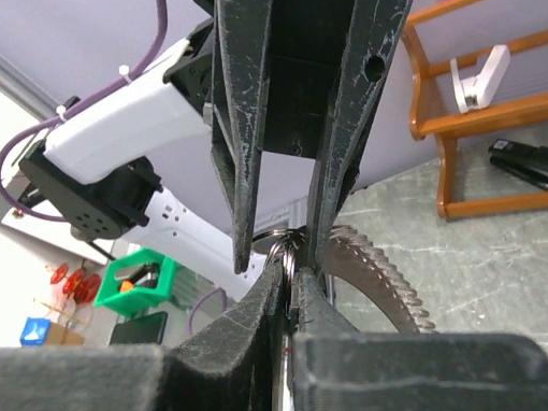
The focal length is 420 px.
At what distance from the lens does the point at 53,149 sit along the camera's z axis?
392 mm

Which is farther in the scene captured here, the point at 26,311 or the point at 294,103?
the point at 26,311

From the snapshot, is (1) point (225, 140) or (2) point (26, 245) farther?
(2) point (26, 245)

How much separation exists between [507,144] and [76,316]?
276.1cm

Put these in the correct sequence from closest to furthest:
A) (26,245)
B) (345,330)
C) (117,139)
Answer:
(345,330), (117,139), (26,245)

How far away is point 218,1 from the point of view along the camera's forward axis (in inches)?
5.96

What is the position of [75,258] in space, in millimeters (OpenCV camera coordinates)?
(-1364, 370, 3007)

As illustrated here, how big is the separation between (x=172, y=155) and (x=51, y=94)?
0.726 ft

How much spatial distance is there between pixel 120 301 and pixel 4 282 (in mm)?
2122

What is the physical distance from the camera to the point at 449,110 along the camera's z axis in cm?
60.8

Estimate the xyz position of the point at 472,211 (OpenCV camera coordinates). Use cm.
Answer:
(29.7, 0.9, 61.2)

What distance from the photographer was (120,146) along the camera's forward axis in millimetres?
374

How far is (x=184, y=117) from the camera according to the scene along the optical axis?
33.0cm

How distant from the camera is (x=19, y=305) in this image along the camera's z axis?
261.4cm

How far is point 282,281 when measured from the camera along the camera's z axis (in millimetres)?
127

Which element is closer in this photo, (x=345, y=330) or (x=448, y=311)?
(x=345, y=330)

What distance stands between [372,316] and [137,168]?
0.394 meters

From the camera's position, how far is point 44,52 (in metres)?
0.687

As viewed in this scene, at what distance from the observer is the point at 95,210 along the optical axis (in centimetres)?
43.1

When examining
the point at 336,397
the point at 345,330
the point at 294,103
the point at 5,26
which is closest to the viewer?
the point at 336,397

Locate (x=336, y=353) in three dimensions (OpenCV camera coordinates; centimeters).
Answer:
(0.5, 1.2, 3.3)

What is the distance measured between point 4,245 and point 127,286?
2.227m

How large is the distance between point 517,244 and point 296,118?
496 mm
